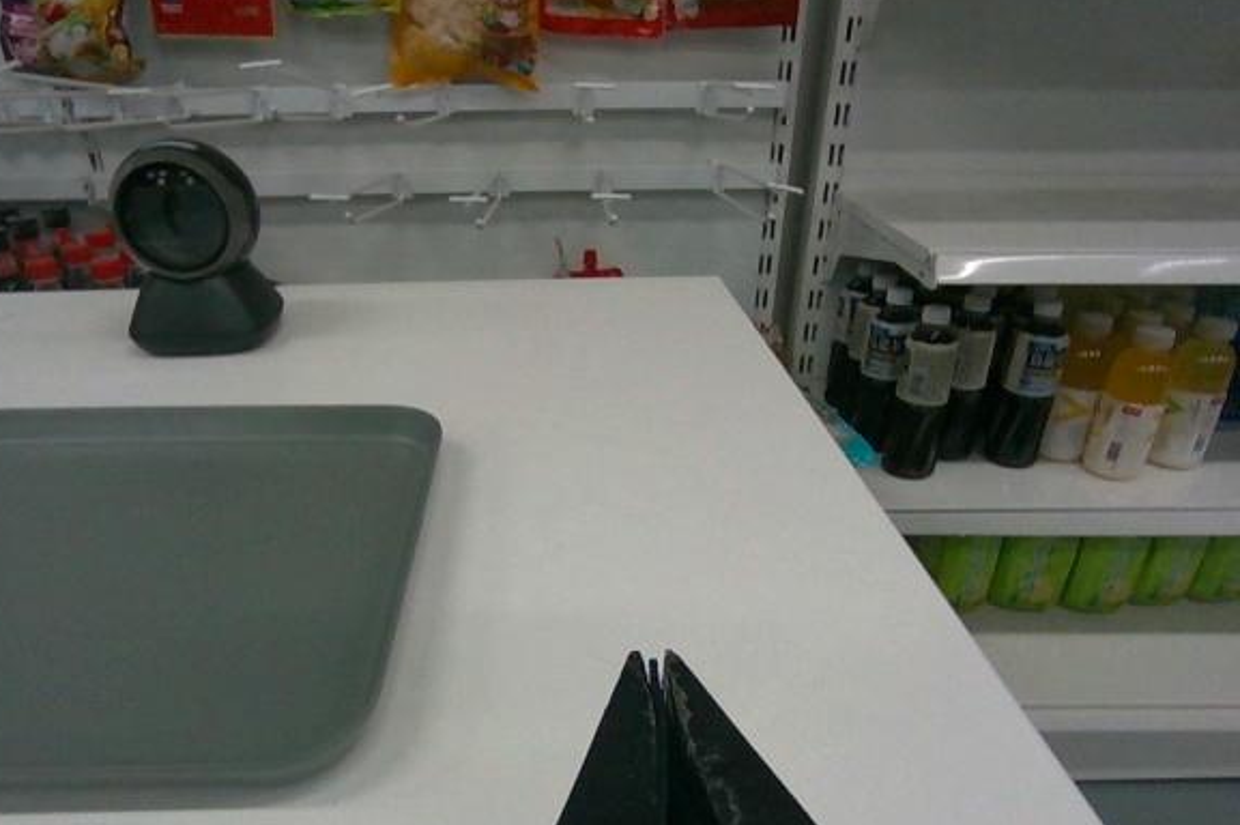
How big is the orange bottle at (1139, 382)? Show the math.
Actual size ≈ 18.5 cm
Edge pixels: (1106, 475), (1160, 326)
Size in the image = √((1160 - 1106)² + (475 - 326)²) = 158 px
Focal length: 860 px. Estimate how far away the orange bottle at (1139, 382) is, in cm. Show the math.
Depth = focal length · actual size / size in the image = 860 · 18.5 / 158 = 100.7 cm
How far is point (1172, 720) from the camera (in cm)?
108.3
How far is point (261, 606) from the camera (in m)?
0.348
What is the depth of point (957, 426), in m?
1.081
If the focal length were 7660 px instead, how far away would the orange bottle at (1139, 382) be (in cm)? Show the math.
Depth = focal length · actual size / size in the image = 7660 · 18.5 / 158 = 896.9 cm
